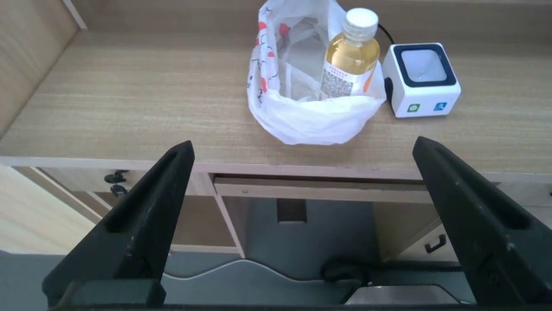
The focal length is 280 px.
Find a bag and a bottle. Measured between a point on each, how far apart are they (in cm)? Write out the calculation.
Bag: pixel (299, 24), depth ≈ 54.2 cm
Bottle: pixel (354, 48), depth ≈ 32.1 cm
Gap in the image plane ≈ 14.1 cm
Depth gap = 54.2 − 32.1 = 22.1 cm
Distance = √(gap in the image plane² + depth gap²) = √(14.1² + 22.1²) = 26.2 cm
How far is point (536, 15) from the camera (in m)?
0.629
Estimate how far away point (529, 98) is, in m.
0.485
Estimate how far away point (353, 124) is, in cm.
37.2
